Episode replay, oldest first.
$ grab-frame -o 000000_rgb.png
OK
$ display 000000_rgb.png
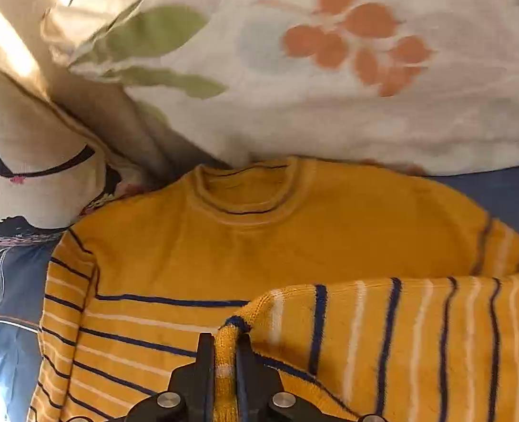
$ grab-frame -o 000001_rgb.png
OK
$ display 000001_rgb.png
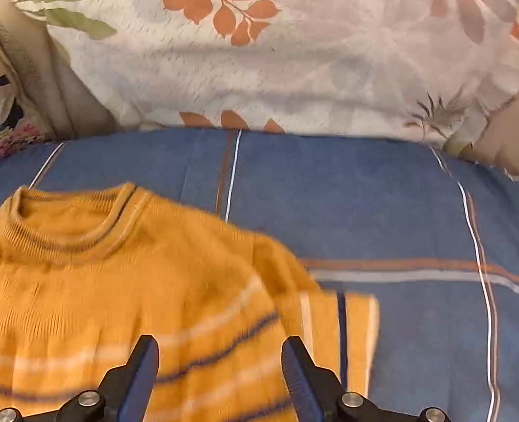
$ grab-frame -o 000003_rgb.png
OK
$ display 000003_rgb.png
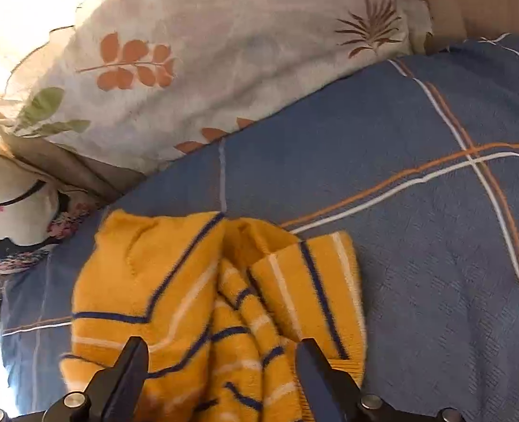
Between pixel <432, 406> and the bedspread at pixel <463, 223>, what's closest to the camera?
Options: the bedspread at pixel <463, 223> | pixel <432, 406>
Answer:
pixel <432, 406>
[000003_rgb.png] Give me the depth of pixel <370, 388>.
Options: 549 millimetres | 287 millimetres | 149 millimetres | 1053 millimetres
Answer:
149 millimetres
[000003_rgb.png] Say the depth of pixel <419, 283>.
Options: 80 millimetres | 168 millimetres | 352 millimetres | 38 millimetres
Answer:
168 millimetres
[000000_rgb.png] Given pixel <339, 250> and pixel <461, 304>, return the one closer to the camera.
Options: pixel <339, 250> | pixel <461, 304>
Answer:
pixel <461, 304>
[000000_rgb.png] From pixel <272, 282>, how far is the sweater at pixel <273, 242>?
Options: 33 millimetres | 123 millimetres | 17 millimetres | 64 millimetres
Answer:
33 millimetres
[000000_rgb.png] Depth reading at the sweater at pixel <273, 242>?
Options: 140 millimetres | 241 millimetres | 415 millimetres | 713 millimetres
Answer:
241 millimetres
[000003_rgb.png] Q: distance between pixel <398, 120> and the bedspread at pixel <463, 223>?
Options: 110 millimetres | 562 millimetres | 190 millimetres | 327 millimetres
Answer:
110 millimetres
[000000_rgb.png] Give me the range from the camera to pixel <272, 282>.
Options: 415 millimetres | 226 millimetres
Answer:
226 millimetres
